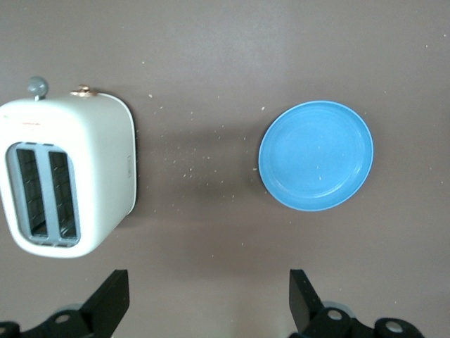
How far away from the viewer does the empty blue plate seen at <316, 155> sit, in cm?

49.1 cm

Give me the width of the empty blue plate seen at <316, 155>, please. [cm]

20.1 cm

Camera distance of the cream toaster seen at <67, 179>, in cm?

38.0 cm

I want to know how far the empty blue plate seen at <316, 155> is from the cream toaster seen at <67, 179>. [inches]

15.9 in

